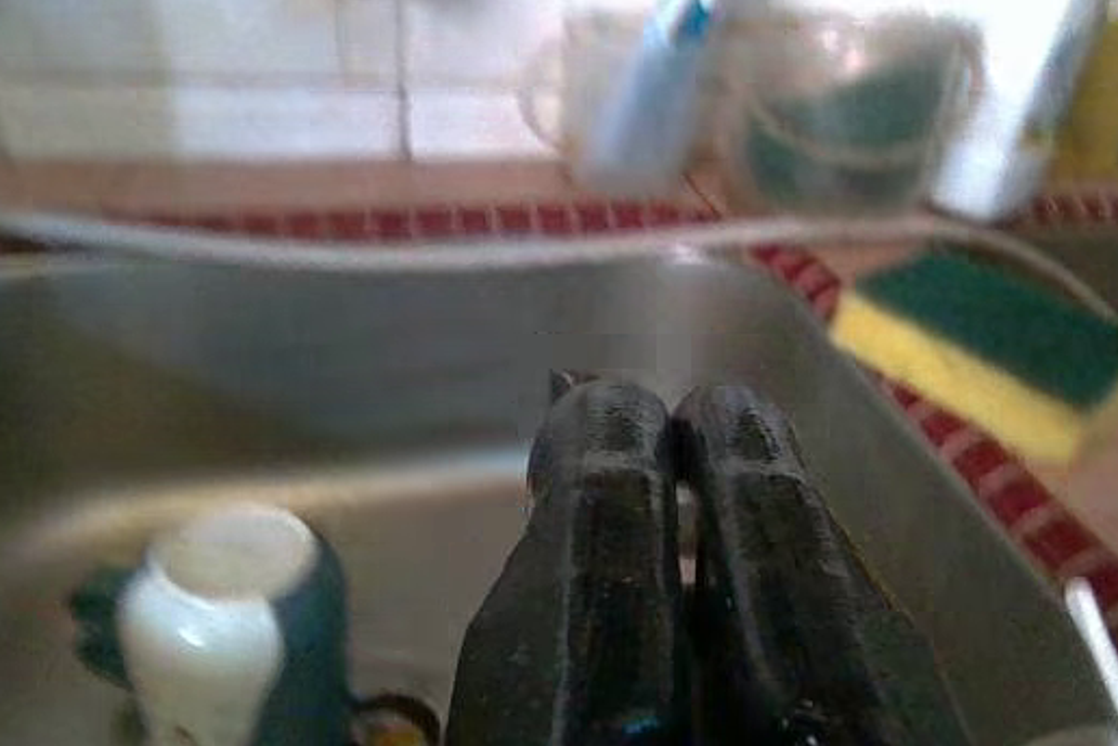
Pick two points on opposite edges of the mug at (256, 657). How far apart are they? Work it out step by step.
Real span ≈ 7.9 cm
Endpoints: (141, 716), (345, 612)
Span in pixels = sqrt((345 - 141)^2 + (716 - 612)^2) = 229 px
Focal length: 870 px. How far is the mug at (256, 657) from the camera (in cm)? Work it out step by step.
Distance = focal length * real span / span in pixels = 870 * 7.9 / 229 = 30.0 cm
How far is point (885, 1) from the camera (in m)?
0.48
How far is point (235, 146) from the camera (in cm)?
43.5
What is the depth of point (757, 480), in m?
0.08
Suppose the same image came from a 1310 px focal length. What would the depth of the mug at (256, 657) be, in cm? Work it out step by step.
Distance = focal length * real span / span in pixels = 1310 * 7.9 / 229 = 45.2 cm
